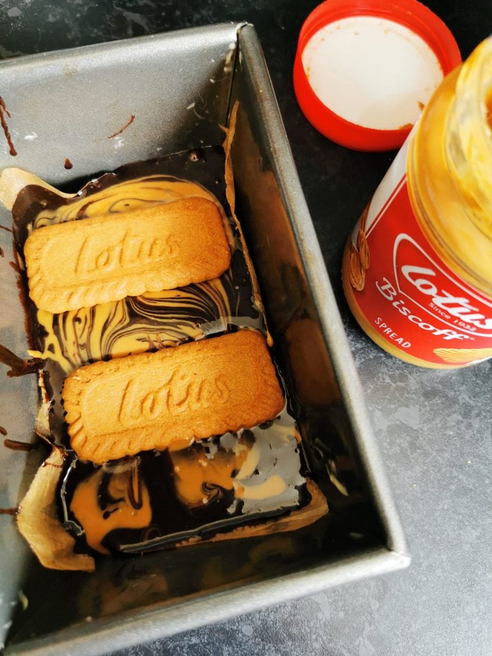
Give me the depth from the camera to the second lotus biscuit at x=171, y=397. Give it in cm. 23.7 centimeters
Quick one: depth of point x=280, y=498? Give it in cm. 23.1 centimeters
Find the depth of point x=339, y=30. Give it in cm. 25.2 centimeters
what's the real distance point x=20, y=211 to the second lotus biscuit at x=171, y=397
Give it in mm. 89 millimeters
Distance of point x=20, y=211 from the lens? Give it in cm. 25.1 centimeters
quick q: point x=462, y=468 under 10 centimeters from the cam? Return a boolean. False
